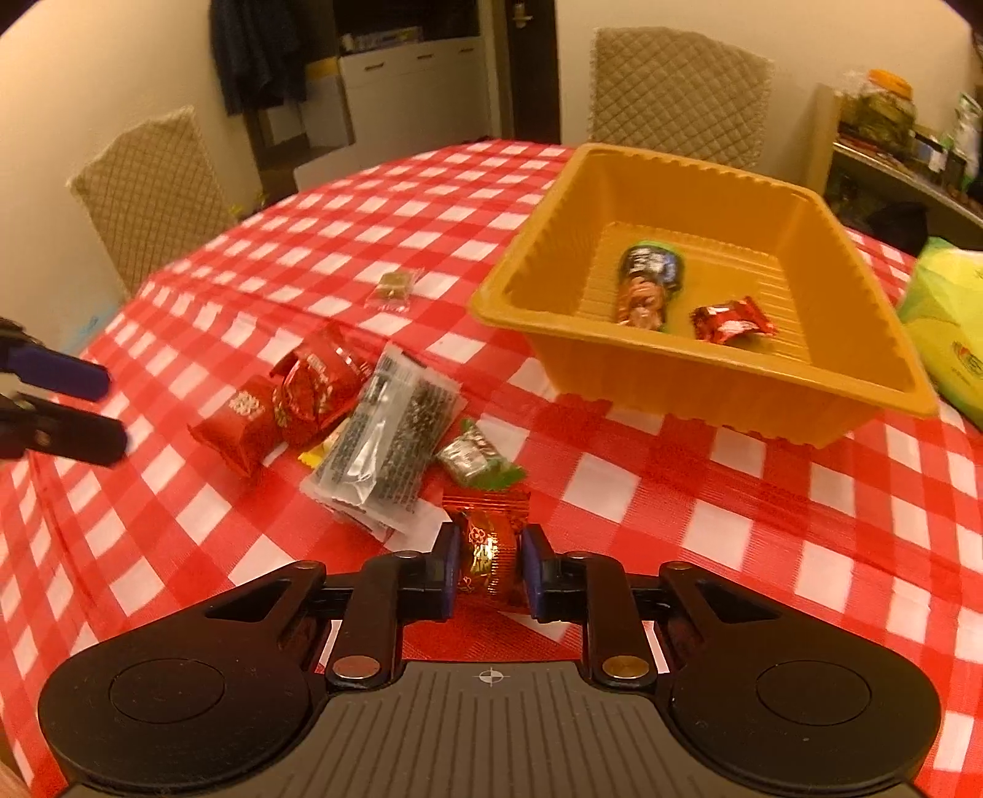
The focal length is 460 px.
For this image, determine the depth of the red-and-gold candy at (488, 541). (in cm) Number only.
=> 13.4
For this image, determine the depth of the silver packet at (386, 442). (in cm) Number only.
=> 18.9
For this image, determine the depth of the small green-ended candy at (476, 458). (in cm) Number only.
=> 19.6
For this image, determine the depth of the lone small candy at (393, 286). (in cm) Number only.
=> 29.8
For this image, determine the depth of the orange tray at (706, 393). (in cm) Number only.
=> 18.9
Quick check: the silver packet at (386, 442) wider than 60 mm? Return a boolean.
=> False
